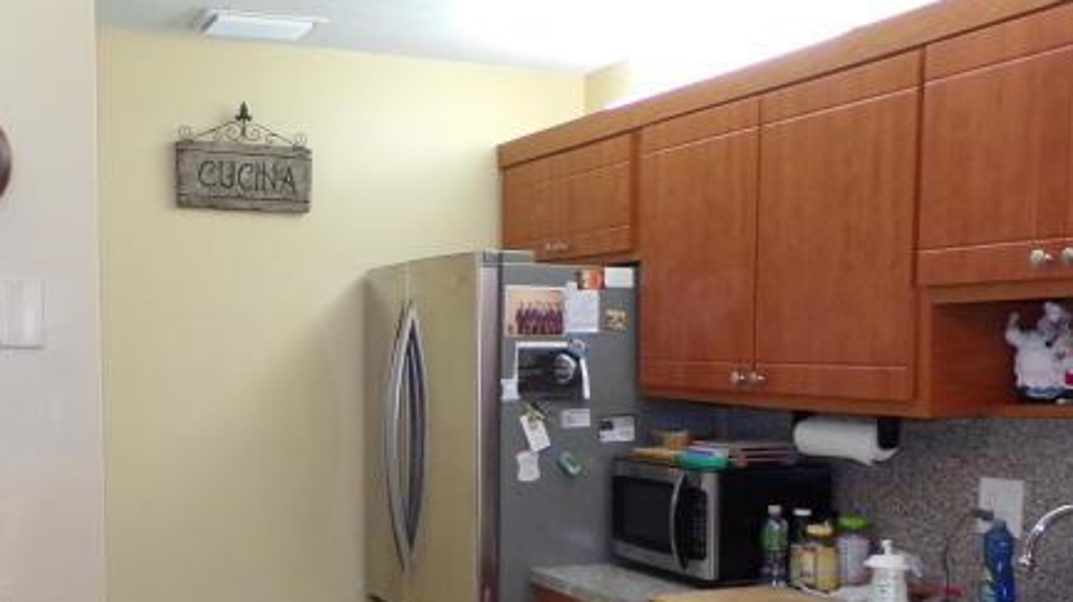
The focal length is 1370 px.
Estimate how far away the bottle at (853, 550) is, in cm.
343.0
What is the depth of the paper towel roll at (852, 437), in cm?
334.8
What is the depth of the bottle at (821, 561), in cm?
352.7
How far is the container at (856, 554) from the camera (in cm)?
343.0
